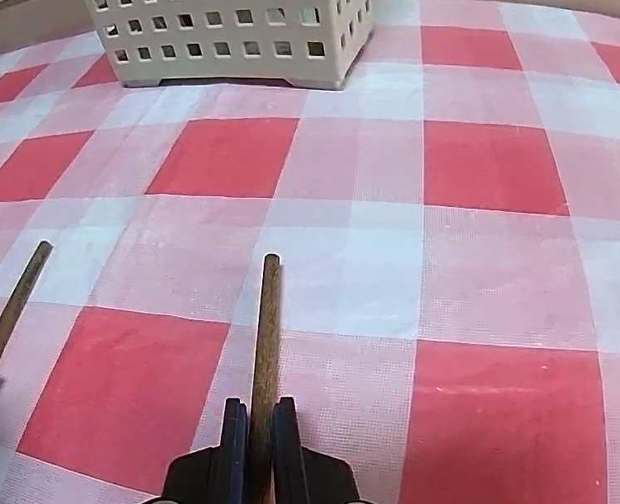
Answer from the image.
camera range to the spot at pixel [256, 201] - 19.3 centimetres
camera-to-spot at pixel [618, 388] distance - 12.3 centimetres
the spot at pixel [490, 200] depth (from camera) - 18.0 centimetres
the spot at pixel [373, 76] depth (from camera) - 25.2 centimetres
